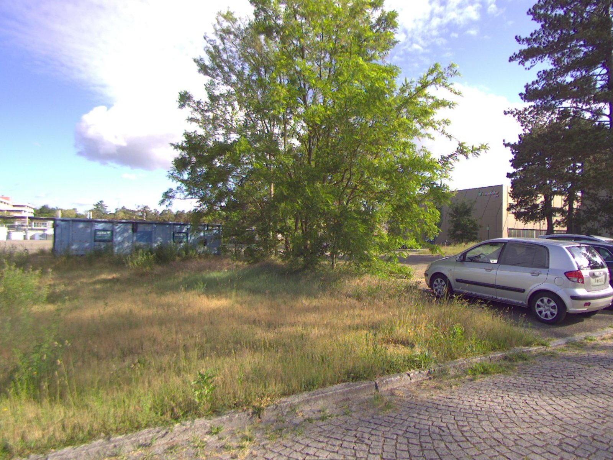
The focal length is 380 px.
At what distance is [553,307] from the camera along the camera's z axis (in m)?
6.54

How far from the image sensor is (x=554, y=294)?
6.47 m

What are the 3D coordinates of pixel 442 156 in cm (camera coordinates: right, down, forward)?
(399, -207, 1086)

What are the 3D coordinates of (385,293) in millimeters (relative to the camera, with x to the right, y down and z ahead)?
(1787, 1362, 8367)

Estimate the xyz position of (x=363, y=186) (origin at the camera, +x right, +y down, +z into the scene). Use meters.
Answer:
(1.50, -1.08, 9.76)

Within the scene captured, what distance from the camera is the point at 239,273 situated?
1043 centimetres

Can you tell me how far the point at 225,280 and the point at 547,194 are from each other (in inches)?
2147

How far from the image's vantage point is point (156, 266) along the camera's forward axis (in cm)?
1253

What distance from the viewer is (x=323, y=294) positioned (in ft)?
27.1

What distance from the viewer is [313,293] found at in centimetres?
849

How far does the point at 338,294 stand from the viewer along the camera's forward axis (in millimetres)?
8405

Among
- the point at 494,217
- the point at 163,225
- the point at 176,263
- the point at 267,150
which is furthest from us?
the point at 494,217

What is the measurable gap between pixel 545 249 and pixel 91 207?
17.5 metres

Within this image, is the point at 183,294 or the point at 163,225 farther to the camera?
the point at 163,225

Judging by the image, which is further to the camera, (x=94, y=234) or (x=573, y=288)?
(x=94, y=234)

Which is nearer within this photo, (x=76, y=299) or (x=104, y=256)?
(x=76, y=299)

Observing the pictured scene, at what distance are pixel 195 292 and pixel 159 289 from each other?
3.41 feet

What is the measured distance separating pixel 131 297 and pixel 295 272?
13.0ft

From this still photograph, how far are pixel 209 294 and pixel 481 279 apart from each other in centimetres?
575

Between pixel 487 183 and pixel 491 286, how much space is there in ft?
202

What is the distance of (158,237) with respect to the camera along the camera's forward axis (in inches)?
595

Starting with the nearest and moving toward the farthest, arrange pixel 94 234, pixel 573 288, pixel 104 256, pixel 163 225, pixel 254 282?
pixel 573 288 < pixel 254 282 < pixel 104 256 < pixel 94 234 < pixel 163 225

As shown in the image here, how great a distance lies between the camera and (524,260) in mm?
7021
